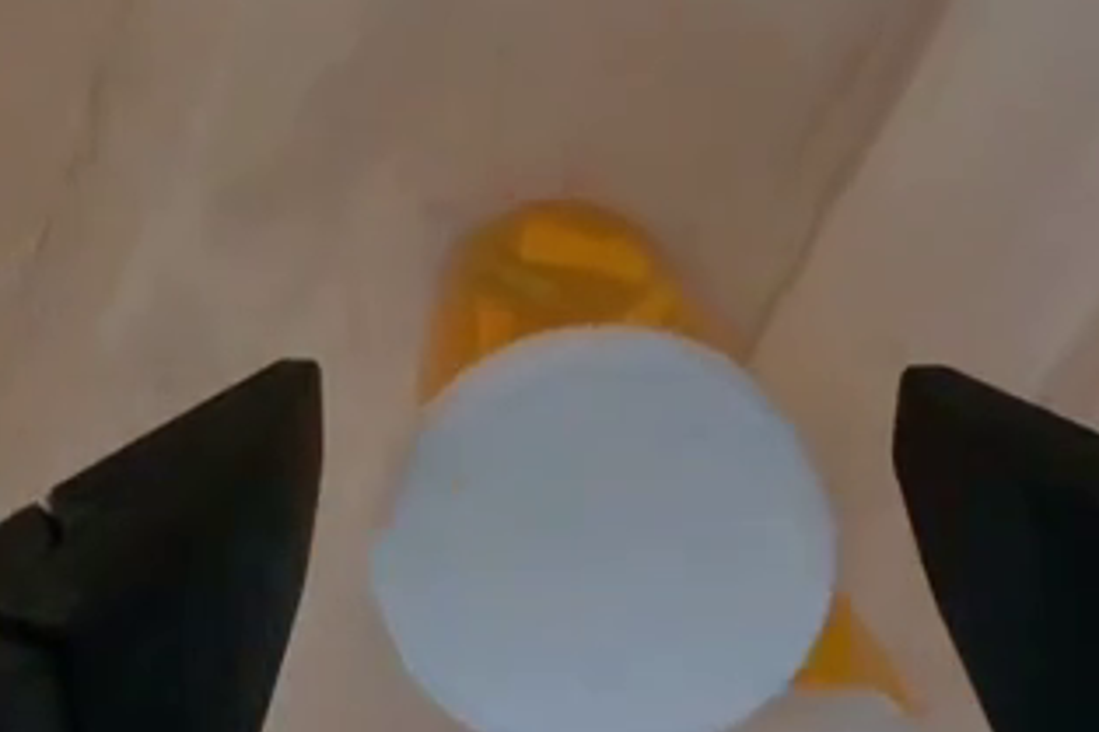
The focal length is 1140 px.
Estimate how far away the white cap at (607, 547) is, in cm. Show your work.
Physical size ≈ 4.6 cm
Endpoints: (411, 469), (817, 632)
Size in the image = sqrt((817 - 411)^2 + (632 - 469)^2) = 437 px
Distance = focal length * physical size / size in the image = 1140 * 4.6 / 437 = 12.0 cm
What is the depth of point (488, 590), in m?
0.117
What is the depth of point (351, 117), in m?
0.169
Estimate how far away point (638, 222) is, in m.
0.175
